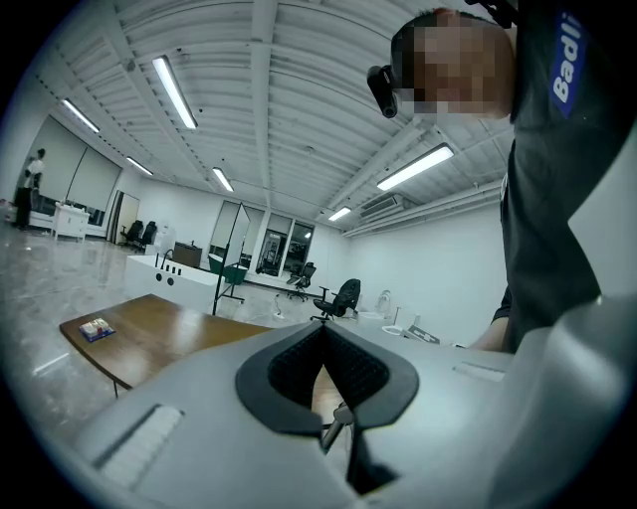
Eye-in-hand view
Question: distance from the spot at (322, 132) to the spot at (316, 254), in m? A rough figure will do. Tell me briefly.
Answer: Just about 3.4 metres.

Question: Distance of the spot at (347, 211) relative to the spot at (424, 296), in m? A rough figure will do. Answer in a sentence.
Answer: They're about 2.4 metres apart.

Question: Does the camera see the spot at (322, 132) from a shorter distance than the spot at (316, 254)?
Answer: yep

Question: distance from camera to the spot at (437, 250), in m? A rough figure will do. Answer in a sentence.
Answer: The camera is 2.3 metres from the spot at (437, 250).

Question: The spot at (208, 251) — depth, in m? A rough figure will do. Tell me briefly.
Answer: Maybe 3.8 metres.

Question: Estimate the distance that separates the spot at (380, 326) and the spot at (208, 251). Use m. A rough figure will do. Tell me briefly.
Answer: Just about 4.8 metres.

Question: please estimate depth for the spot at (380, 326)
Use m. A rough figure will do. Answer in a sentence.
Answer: I'd say 2.5 metres.

